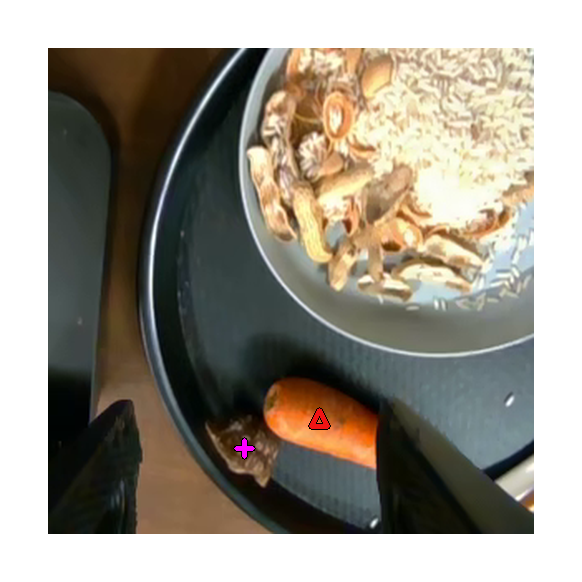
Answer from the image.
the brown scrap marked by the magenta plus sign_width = 0.030 metres
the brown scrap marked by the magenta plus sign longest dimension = 0.044 metres
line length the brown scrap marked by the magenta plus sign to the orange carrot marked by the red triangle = 0.044 metres
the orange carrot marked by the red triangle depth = 0.274 metres
